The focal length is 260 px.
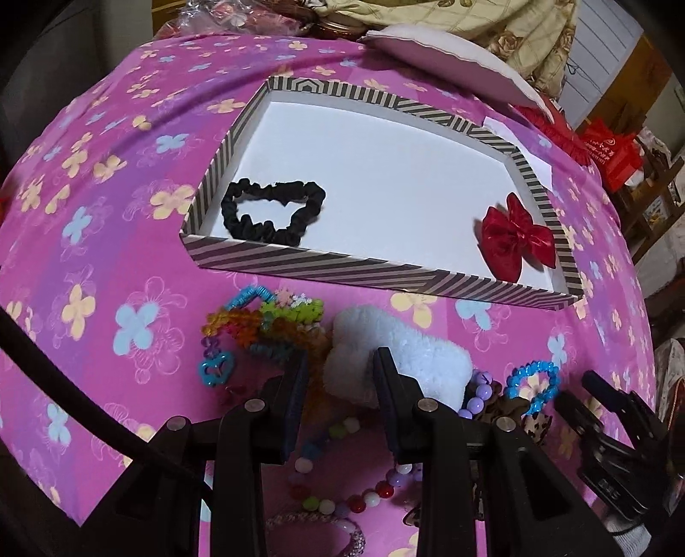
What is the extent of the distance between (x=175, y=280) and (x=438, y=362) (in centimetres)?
16.4

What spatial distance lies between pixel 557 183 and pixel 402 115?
13.78 inches

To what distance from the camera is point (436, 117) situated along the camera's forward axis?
0.253m

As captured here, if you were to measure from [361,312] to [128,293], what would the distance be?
154 mm

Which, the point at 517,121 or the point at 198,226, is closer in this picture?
the point at 198,226

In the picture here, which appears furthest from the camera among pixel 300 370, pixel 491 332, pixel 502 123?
pixel 502 123

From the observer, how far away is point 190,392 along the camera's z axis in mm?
123

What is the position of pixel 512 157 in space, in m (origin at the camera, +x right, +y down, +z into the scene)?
(0.233, -0.179, 0.274)

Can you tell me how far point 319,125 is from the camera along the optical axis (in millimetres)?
233

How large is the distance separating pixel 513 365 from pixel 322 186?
0.689ft

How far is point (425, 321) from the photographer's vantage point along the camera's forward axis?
0.561 ft

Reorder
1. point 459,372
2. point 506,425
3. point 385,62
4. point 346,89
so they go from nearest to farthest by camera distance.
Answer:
point 506,425 → point 459,372 → point 346,89 → point 385,62

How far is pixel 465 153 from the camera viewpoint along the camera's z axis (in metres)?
0.272

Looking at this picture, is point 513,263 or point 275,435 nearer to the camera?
point 275,435

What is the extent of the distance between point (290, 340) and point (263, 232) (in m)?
0.068

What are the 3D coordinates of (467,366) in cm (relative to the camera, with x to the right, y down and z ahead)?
(6.7, 4.2, 12.6)

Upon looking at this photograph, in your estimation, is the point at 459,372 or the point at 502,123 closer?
the point at 459,372

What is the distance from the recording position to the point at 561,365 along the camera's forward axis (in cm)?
18.2

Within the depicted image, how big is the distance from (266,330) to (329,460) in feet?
0.266

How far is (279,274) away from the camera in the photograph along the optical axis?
0.511 ft

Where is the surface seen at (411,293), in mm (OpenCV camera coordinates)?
(47, 4, 177)

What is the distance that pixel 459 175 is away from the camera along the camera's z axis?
248 mm

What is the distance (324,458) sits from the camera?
123mm
